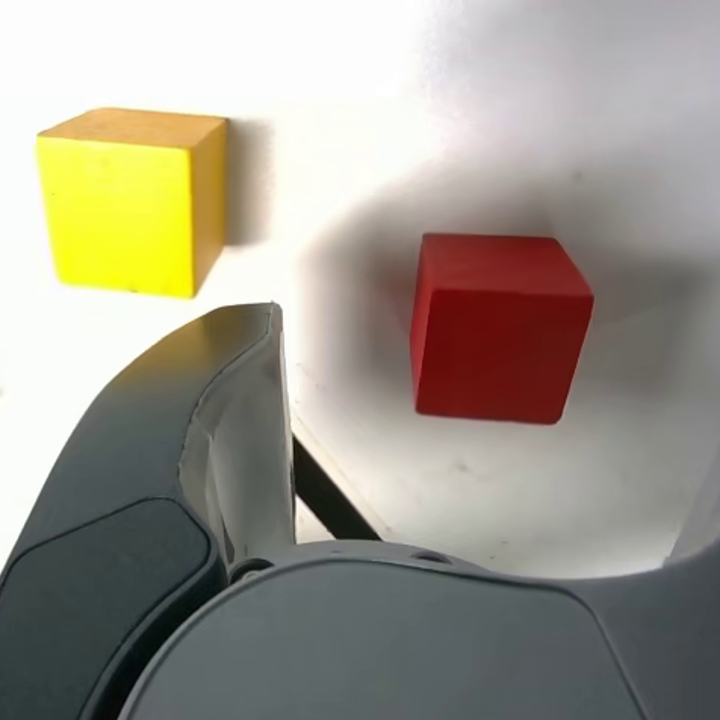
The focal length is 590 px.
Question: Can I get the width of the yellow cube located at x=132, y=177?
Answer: 5.1 centimeters.

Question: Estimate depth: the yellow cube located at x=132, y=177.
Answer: 14.6 centimeters.

